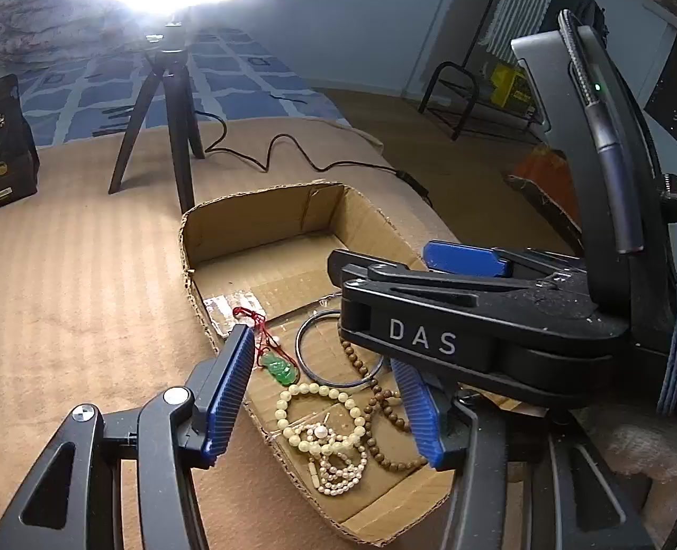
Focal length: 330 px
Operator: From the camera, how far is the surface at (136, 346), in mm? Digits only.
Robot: 209
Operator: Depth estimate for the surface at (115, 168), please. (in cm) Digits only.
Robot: 28.4
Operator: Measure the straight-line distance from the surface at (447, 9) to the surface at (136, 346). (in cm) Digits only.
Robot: 219.9
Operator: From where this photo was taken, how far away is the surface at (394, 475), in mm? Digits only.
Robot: 198
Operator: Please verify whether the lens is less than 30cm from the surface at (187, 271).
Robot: yep
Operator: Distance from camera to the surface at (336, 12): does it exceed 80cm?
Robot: yep
